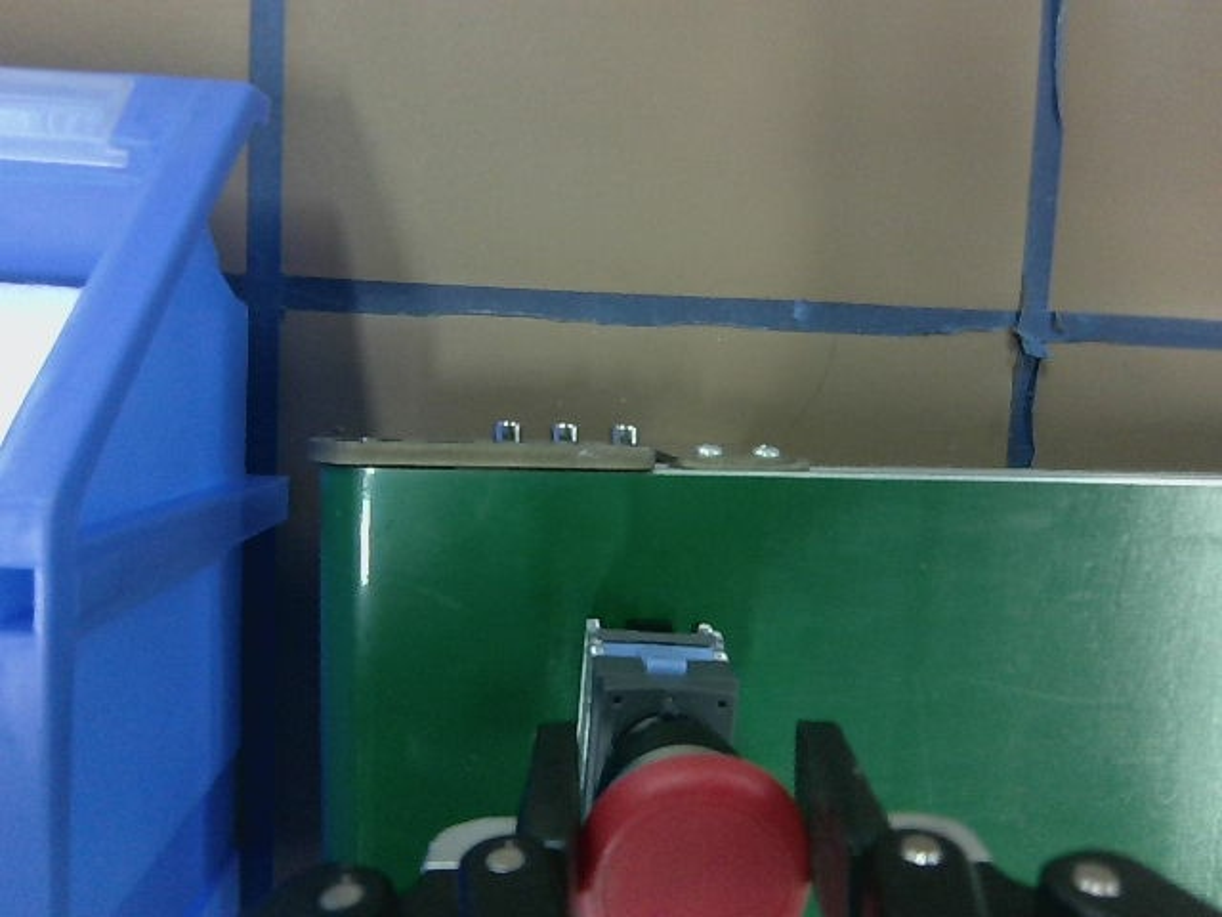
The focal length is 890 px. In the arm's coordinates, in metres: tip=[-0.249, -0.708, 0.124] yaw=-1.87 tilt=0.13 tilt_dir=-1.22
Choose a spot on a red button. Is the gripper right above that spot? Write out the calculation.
Red button: at (694, 835)
Spot straight below the gripper: (616, 629)
Offset right in the picture ≈ -0.005 m, after correcting for the viewing angle (in raw pixels, the point is right of the landing spot)
Offset up in the picture ≈ 0.007 m, after correcting for the viewing angle (in raw pixels, the point is below the landing spot)
Picture right, in the arm's axes = (cos(yaw), sin(yaw)) = (cos(-1.87), sin(-1.87)) = (-0.295, -0.956)
Picture up, in the arm's axes = (-sin(yaw), cos(yaw)) = (0.956, -0.295)
Move = offset right × picture right + offset up × picture up = -0.005 × (-0.295, -0.956) + 0.007 × (0.956, -0.295) = (0.008, 0.003) m
Goal = tip + move = (-0.249, -0.708) + (0.008, 0.003) = (-0.241, -0.705) m
Distance to move = √(0.008² + 0.003²) = 0.009 m
Lined up (within 0.02 m)? 0.009 < 0.02, so yes
